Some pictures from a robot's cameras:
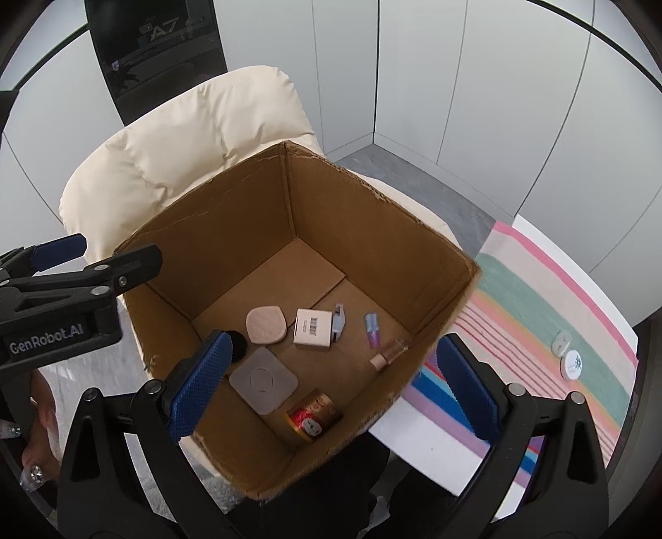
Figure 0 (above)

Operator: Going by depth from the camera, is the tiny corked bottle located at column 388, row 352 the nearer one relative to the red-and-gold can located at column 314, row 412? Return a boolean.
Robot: False
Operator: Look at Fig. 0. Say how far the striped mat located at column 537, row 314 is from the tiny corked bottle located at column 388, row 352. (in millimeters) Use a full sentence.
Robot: From the striped mat located at column 537, row 314 to the tiny corked bottle located at column 388, row 352 it is 292 millimeters.
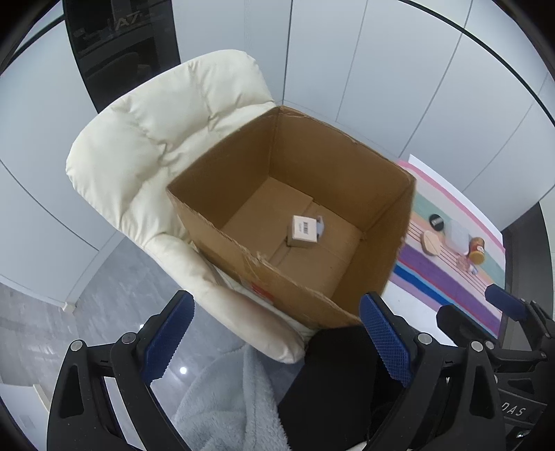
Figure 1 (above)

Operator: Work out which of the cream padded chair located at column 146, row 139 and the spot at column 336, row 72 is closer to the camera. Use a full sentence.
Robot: From the camera's viewpoint, the closer of the cream padded chair located at column 146, row 139 and the spot at column 336, row 72 is the cream padded chair located at column 146, row 139.
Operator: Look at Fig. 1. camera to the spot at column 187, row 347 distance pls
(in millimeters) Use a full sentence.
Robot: Seen from the camera, the spot at column 187, row 347 lies at a depth of 714 millimeters.
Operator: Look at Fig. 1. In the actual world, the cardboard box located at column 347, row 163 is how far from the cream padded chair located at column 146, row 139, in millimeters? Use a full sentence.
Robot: The cream padded chair located at column 146, row 139 lies at a distance from the cardboard box located at column 347, row 163 of about 399 millimeters.
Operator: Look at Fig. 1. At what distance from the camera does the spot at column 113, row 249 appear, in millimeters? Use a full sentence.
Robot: Relative to the camera, the spot at column 113, row 249 sits at a depth of 858 millimeters.
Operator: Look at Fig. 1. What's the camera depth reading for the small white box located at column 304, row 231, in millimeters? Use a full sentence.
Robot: The camera is separated from the small white box located at column 304, row 231 by 427 millimeters.
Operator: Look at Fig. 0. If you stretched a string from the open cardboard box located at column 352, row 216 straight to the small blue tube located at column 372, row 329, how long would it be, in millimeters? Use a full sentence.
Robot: The actual distance between the open cardboard box located at column 352, row 216 and the small blue tube located at column 372, row 329 is close to 185 millimeters.
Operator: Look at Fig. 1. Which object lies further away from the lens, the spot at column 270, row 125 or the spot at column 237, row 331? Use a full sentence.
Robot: For the spot at column 270, row 125 versus the spot at column 237, row 331, the deeper object is the spot at column 270, row 125.
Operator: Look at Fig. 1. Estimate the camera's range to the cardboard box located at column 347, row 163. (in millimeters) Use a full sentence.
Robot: The camera is separated from the cardboard box located at column 347, row 163 by 381 millimeters.
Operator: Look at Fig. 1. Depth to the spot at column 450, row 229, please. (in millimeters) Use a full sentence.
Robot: From the lens, the spot at column 450, row 229 is about 430 millimeters away.
